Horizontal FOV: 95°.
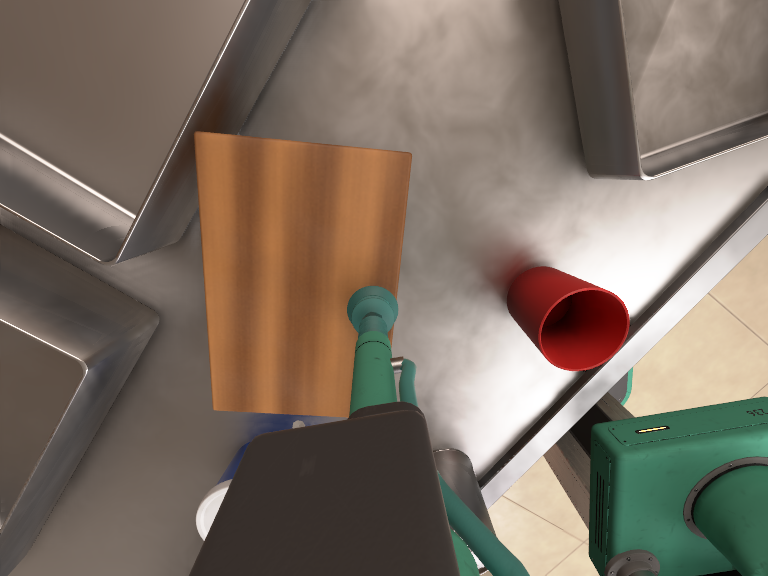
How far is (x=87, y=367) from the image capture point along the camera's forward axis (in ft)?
0.862

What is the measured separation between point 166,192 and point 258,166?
100 mm

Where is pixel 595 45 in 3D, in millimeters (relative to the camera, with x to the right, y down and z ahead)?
(155, -178, 261)

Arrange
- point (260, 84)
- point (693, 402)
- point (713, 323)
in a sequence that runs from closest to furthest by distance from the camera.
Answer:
1. point (260, 84)
2. point (713, 323)
3. point (693, 402)

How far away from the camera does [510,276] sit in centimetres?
35.8

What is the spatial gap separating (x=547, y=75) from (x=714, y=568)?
85.0 centimetres

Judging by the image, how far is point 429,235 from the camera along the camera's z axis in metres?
0.342

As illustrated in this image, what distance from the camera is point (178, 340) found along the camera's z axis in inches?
14.40

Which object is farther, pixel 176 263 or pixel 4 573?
pixel 4 573

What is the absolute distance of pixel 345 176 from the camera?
0.201m

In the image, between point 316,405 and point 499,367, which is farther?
point 499,367

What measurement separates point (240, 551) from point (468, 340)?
0.353 meters

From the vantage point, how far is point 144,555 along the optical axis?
45.6cm

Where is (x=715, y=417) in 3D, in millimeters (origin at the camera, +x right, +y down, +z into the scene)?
(529, 207, 566)

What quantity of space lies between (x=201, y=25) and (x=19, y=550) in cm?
57.9

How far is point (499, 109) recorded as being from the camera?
310 millimetres

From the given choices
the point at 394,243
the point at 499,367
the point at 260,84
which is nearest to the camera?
the point at 394,243

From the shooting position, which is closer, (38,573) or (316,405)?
(316,405)

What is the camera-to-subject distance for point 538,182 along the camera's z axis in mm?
330

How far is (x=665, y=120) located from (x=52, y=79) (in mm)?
516

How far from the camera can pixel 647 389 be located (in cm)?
148.5

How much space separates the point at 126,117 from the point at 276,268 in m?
0.214

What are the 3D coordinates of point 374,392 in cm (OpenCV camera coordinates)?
(-0.3, 3.7, 12.7)
